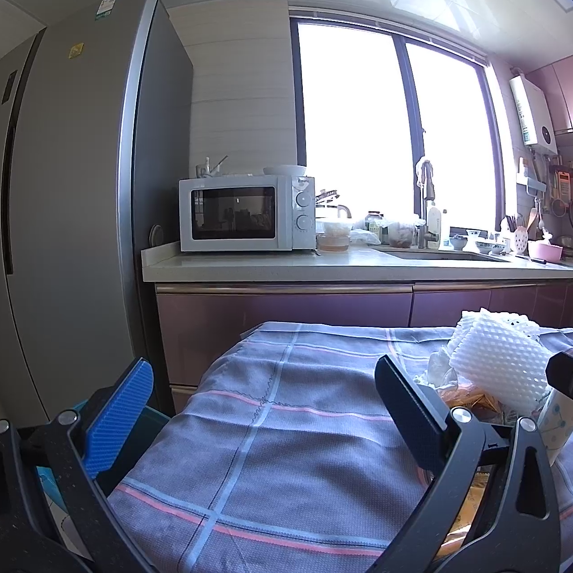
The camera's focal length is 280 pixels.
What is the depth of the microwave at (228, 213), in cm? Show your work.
Actual size ≈ 44.7 cm
Edge pixels: (180, 214), (314, 212)
Size in the image = sqrt((314 - 180)^2 + (214 - 212)^2) = 134 px
Depth = focal length * actual size / size in the image = 280 * 44.7 / 134 = 93.4 cm
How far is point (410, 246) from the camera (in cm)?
115.6
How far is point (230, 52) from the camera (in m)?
1.039
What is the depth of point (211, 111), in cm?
112.2
